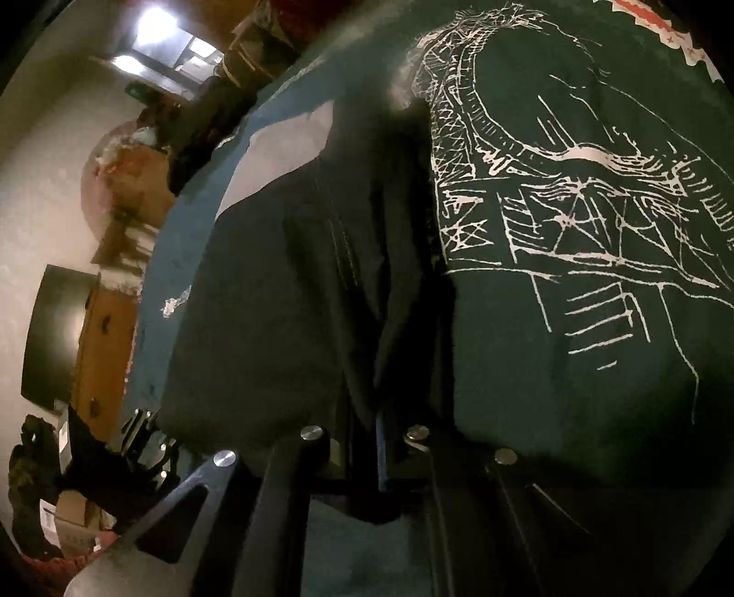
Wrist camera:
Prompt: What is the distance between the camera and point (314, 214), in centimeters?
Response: Estimated at 16.0 centimeters.

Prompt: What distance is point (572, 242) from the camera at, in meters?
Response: Around 0.074 meters.

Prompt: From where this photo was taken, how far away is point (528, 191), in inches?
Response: Point (528, 191) sits about 3.5 inches away.

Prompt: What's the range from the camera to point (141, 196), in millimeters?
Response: Close to 1201 millimeters.

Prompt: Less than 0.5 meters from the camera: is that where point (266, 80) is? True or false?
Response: false

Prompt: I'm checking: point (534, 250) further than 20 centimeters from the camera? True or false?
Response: false

